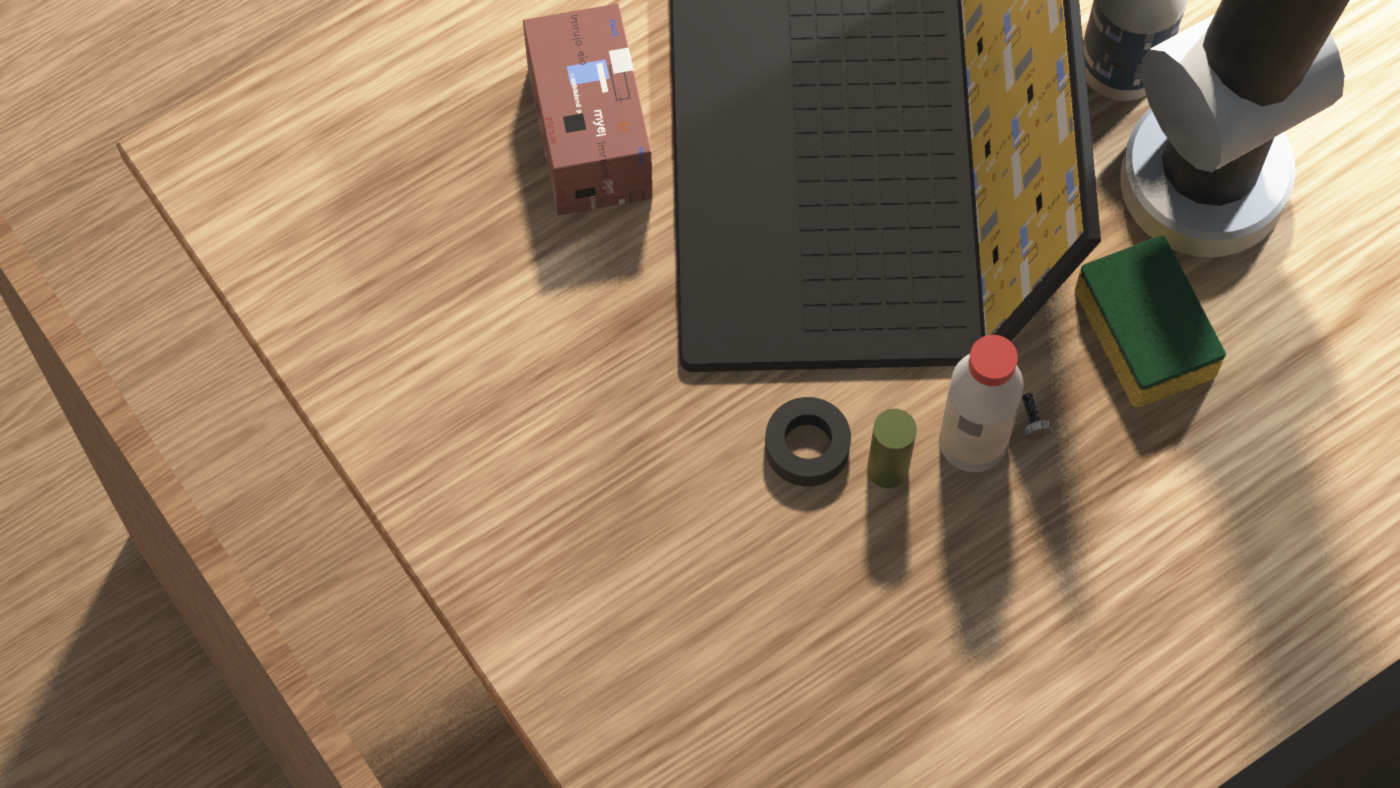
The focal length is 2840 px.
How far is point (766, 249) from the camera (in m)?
1.96
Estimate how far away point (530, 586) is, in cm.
188.0
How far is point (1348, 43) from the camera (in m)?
2.04
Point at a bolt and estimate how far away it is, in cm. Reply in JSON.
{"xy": [1035, 421], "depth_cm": 191.3}
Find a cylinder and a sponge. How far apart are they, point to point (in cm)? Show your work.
Cylinder: at (891, 448), depth ~ 184.1 cm
Sponge: at (1149, 321), depth ~ 191.3 cm
Difference across the image ~ 19.7 cm
Depth difference = 191.3 - 184.1 = 7.2 cm
Distance = sqrt(difference across the image**2 + depth difference**2) = sqrt(19.7**2 + 7.2**2) = 21.0 cm
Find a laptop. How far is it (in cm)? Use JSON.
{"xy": [874, 177], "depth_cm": 198.3}
